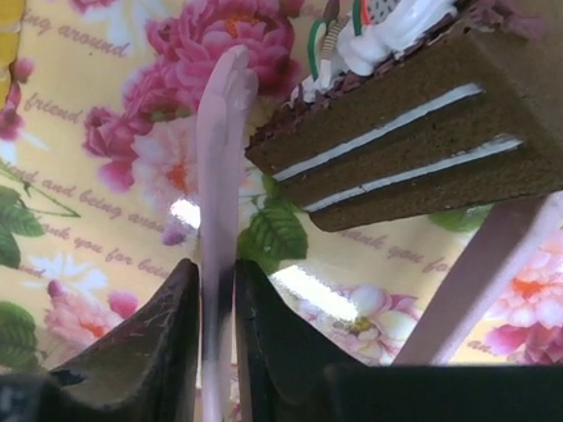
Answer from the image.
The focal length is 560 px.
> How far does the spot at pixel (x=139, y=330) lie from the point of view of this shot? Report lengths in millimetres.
I'd estimate 93 mm.
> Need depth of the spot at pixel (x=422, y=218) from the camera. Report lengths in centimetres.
14.0 cm.
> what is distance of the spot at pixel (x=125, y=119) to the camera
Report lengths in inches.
5.4 in, roughly.
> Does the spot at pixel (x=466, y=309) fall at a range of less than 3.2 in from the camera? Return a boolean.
False
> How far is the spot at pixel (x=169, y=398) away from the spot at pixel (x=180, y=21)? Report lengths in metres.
Looks like 0.085 m.
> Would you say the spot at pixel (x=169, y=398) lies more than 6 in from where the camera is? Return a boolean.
False
